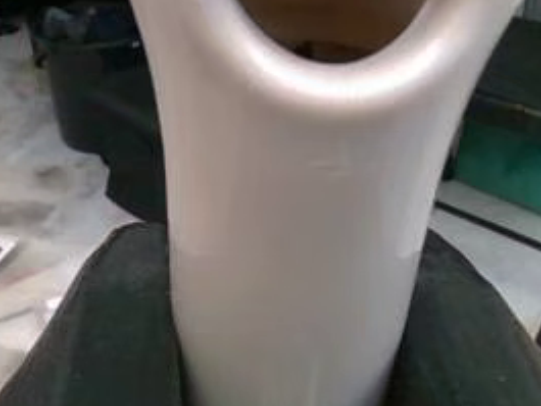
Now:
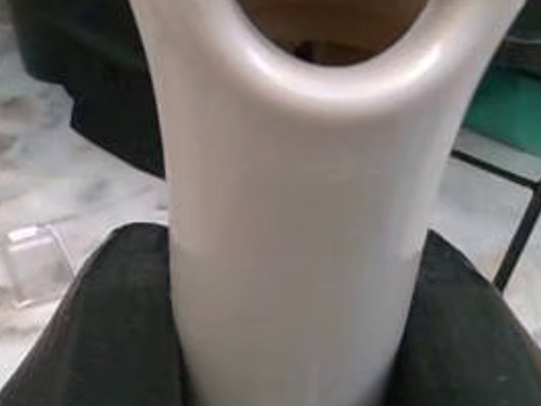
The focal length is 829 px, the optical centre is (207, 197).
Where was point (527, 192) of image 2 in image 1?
out of view
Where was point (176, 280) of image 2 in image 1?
on the gripper
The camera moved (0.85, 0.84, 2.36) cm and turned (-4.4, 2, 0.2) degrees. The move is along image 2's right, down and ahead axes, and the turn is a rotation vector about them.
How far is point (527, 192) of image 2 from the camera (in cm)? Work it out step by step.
In image 1: out of view, so can't triangulate
Depth ≈ 144.3 cm
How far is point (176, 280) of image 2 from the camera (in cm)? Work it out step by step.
In image 1: it moves with the camera, so can't triangulate
Depth ≈ 7.3 cm
